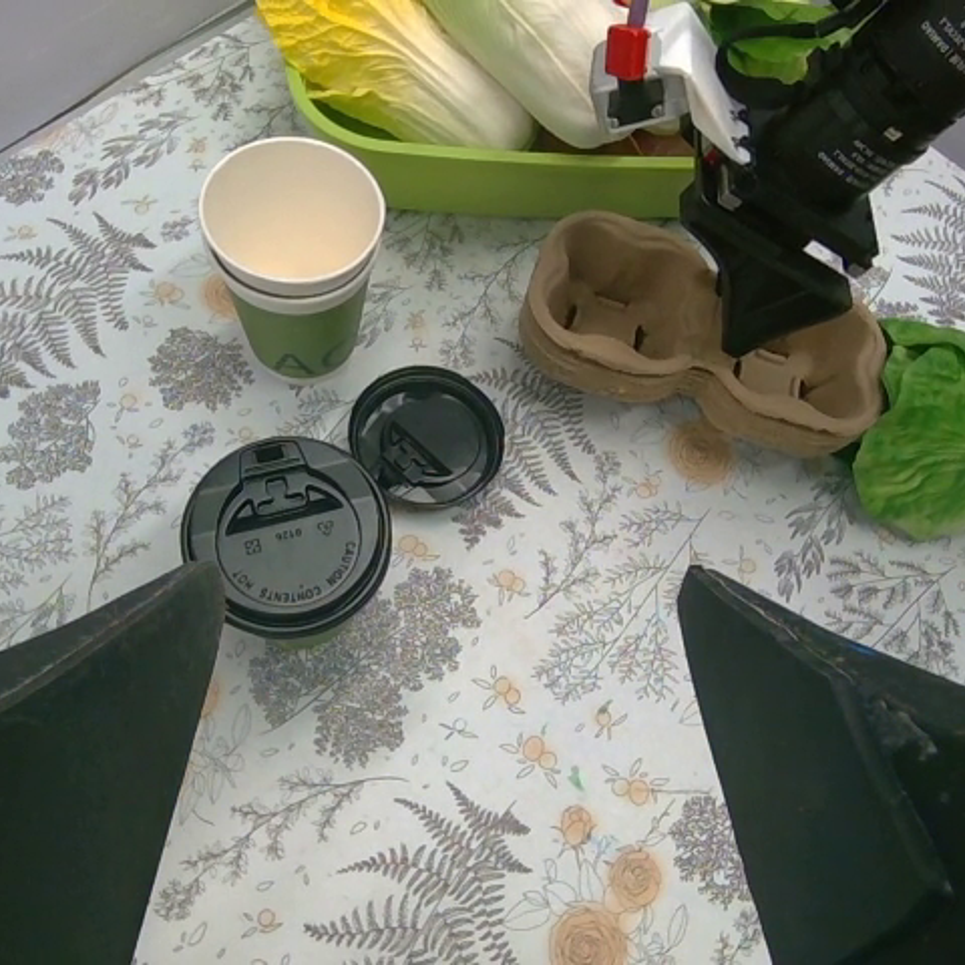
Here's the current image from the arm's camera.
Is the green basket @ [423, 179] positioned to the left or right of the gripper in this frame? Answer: left
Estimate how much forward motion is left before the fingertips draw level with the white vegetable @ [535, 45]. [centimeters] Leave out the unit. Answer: 39.2
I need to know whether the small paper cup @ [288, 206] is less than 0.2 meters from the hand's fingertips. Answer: no
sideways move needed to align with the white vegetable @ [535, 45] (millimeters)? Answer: right 42
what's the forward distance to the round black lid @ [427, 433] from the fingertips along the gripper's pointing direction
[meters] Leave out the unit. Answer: 0.249
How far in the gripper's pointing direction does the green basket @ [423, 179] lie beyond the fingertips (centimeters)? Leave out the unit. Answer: 38.1
